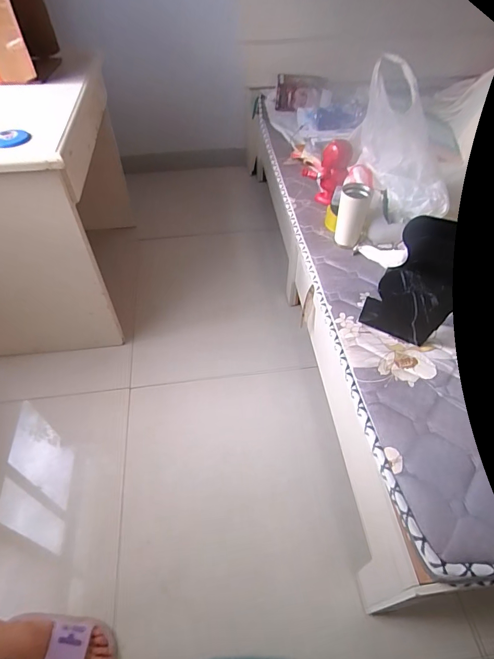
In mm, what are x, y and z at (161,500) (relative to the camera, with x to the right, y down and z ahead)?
(-259, 518, 1177)

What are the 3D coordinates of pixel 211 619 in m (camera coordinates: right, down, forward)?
(-0.088, 0.714, 0.960)

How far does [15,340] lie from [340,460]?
3.950ft

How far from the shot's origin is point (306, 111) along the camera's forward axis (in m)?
1.54

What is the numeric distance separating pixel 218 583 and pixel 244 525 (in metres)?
0.15

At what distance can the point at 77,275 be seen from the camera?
1201 mm

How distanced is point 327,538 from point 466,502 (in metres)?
0.47

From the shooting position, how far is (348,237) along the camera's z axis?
1162 mm

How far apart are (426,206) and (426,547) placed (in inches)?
35.03

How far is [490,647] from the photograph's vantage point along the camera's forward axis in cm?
85.8

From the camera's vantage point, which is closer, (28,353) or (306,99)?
(28,353)

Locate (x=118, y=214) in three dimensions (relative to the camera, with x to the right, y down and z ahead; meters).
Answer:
(-0.619, -0.552, 1.867)

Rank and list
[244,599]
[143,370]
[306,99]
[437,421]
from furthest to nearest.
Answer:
1. [306,99]
2. [143,370]
3. [244,599]
4. [437,421]

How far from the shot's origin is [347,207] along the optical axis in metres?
1.10

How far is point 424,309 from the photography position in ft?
2.69

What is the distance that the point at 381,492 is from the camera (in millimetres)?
1061

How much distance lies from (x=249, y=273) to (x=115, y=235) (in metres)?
0.68

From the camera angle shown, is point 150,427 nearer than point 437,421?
No

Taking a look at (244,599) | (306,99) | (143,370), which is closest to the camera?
(244,599)

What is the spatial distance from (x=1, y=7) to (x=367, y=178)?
108.8cm

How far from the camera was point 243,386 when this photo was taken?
4.530 ft

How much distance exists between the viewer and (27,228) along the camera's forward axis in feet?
3.38

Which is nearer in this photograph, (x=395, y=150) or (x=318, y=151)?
(x=395, y=150)
